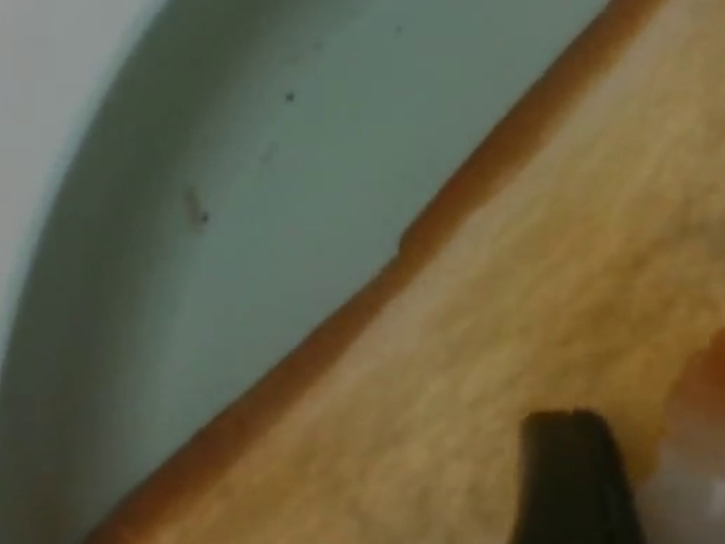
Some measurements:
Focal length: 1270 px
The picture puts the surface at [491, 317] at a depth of 5.2 inches.
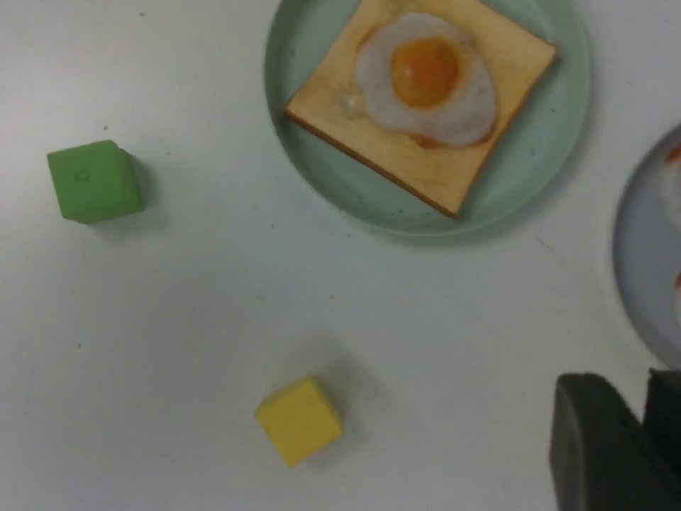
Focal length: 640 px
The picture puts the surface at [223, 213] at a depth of 15.8 inches.
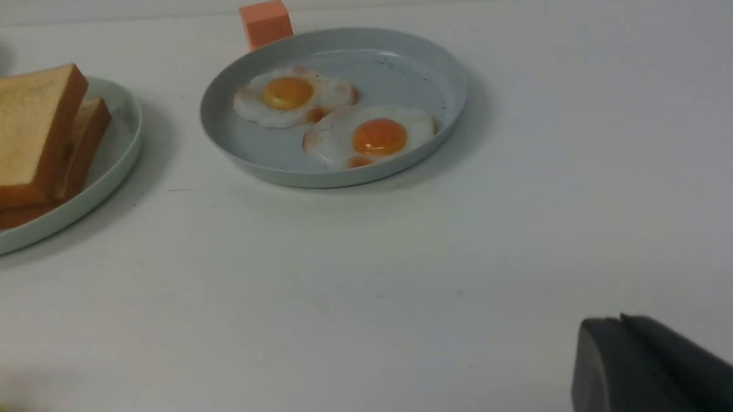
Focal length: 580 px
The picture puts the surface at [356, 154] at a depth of 15.9 inches.
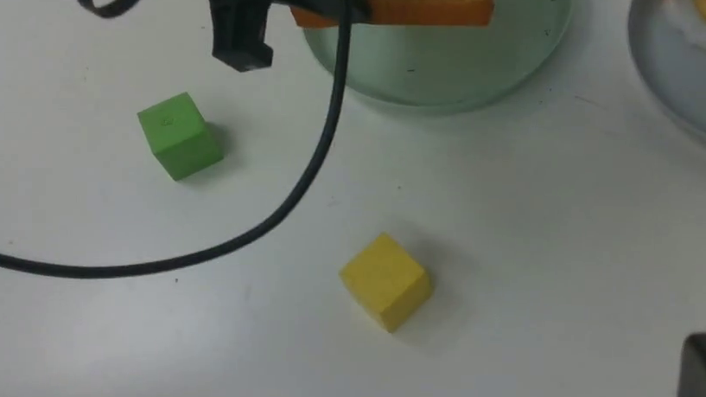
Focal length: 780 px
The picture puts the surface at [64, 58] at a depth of 23.8 inches.
